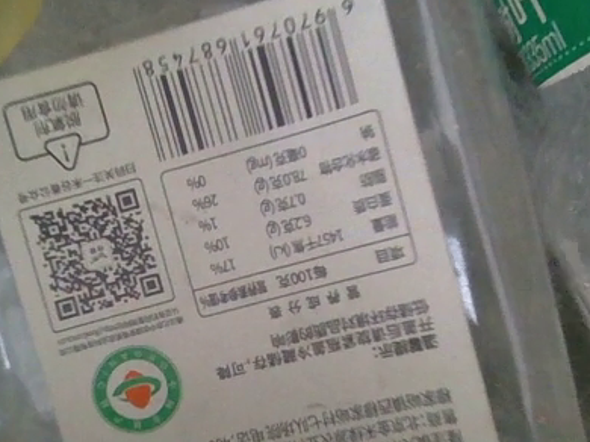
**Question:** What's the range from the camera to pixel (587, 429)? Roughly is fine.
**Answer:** 126 mm.

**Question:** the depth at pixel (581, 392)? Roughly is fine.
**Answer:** 126 mm.

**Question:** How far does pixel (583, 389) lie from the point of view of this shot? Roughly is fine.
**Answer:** 126 mm.

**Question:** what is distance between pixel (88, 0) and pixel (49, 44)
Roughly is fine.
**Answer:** 14 mm.

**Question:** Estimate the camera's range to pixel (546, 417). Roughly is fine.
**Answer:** 127 mm.

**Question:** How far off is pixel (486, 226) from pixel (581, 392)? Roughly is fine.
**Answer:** 42 mm.

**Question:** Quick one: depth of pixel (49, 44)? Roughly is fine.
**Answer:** 140 mm.

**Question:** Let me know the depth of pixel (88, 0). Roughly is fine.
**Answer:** 139 mm.

